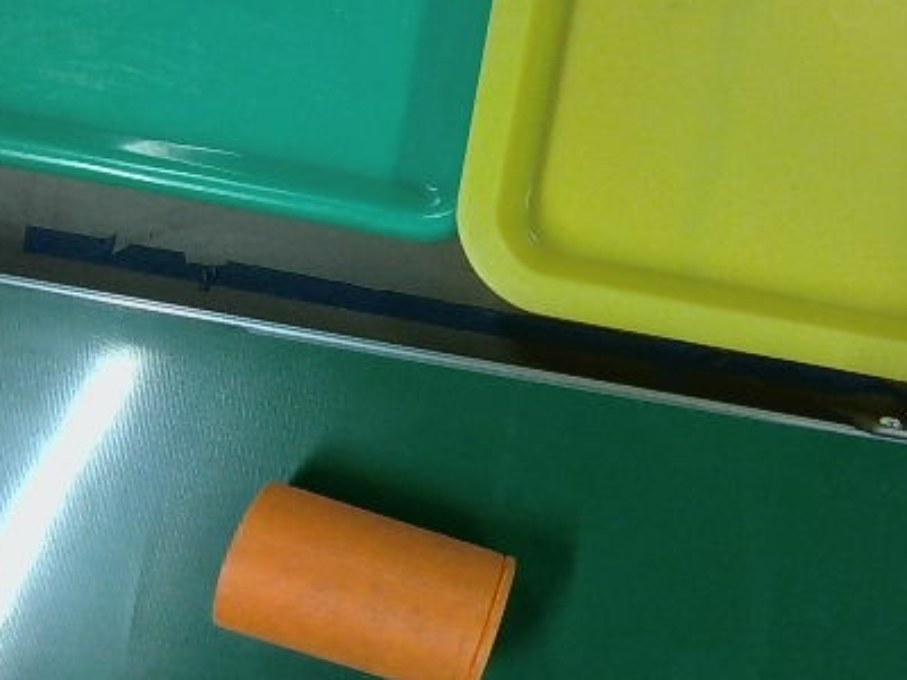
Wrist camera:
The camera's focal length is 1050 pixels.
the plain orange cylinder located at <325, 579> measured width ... 4 centimetres
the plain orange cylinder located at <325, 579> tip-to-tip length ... 8 centimetres
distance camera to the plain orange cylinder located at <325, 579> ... 31 centimetres
